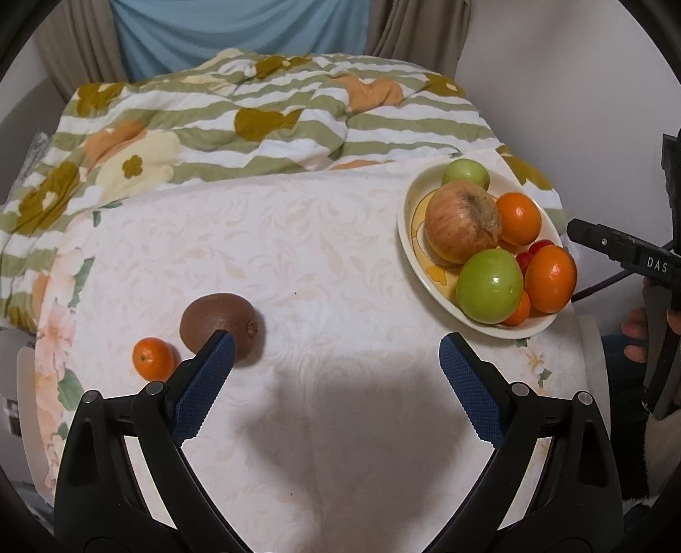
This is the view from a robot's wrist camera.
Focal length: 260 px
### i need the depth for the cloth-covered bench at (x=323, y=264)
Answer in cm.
22.9cm

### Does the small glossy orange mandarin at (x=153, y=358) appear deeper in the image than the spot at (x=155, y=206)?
no

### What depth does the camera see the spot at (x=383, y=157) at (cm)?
53.1cm

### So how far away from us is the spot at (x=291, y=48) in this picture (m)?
0.949m

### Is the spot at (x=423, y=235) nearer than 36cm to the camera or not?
yes

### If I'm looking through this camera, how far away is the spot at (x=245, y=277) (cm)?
21.8cm

